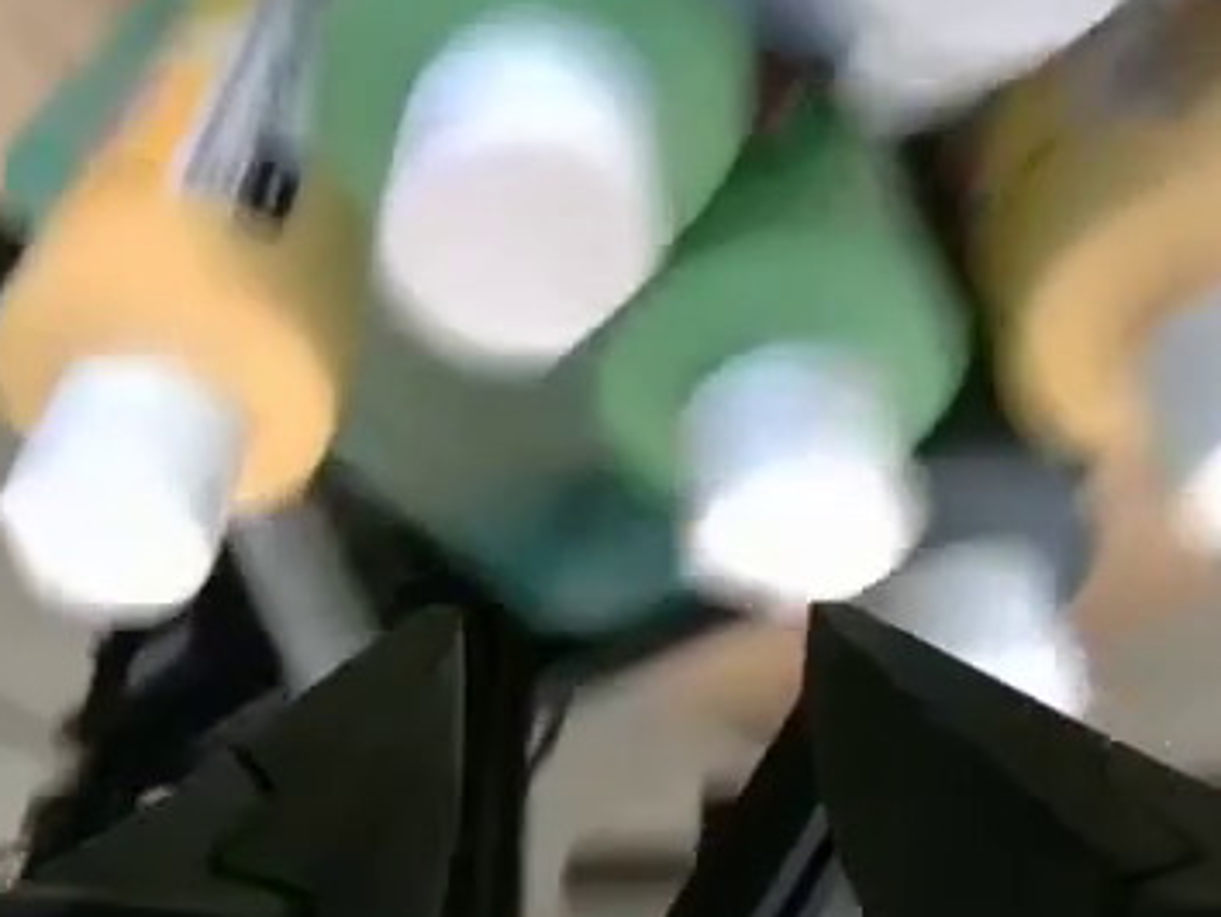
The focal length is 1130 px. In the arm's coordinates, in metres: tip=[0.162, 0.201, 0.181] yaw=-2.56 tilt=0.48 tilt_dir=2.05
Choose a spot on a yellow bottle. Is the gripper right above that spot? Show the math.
Yellow bottle: pixel (1215, 239)
Going straight down, the gripper lands at: (657, 375)
Error right in the picture ≈ 0.067 m
Error up in the picture ≈ 0.012 m
Picture right, in the arm's axes = (cos(yaw), sin(yaw)) = (cos(-2.56), sin(-2.56)) = (-0.836, -0.549)
Picture up, in the arm's axes = (-sin(yaw), cos(yaw)) = (0.549, -0.836)
Move = error right · picture right + error up · picture up = 0.067 · (-0.836, -0.549) + 0.012 · (0.549, -0.836) = (-0.049, -0.047) m
Goal = tip + move = (0.162, 0.201) + (-0.049, -0.047) = (0.113, 0.154) m
Length of the move = √((-0.049)² + (-0.047)²) = 0.068 m
Lined up (within 0.02 m)? 0.068 ≥ 0.02, so no
